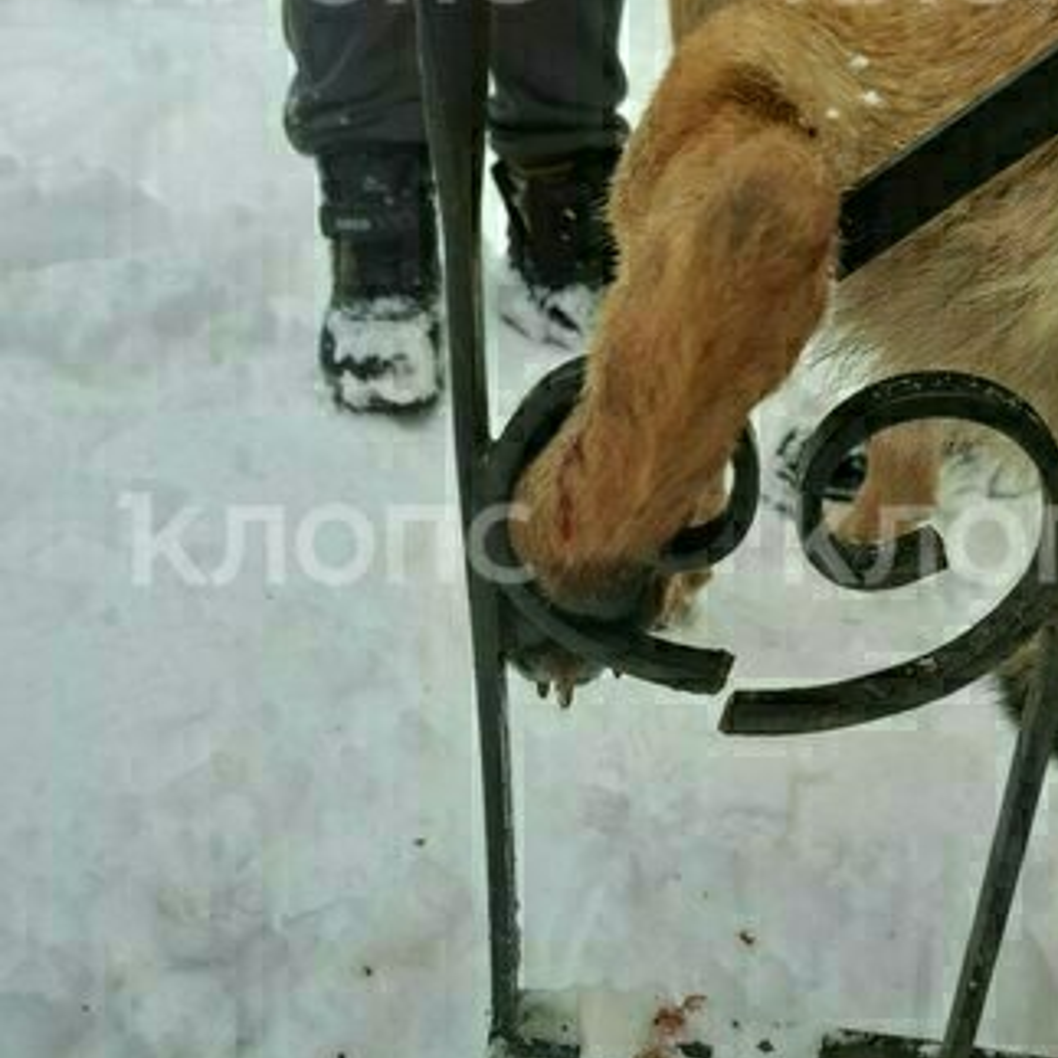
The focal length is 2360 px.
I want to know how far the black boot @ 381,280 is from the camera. About 1.735 metres.
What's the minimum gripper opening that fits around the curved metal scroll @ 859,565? About 0.116 metres.
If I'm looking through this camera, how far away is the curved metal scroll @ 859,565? About 0.999 metres.
